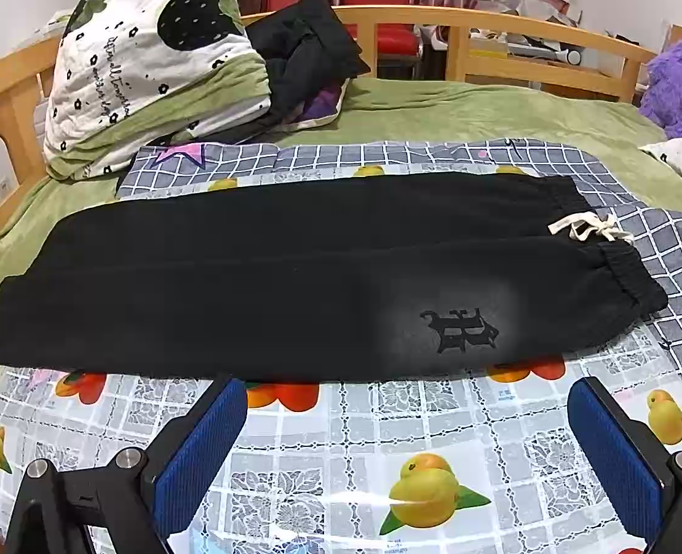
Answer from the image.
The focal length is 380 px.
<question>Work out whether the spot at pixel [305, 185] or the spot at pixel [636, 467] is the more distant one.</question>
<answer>The spot at pixel [305, 185]</answer>
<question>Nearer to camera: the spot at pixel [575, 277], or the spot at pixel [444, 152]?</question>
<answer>The spot at pixel [575, 277]</answer>
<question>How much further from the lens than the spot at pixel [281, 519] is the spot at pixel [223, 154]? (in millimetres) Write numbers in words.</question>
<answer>Four hundred sixty millimetres</answer>
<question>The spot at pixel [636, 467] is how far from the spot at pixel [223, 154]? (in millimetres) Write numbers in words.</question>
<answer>Seven hundred seventy-five millimetres</answer>
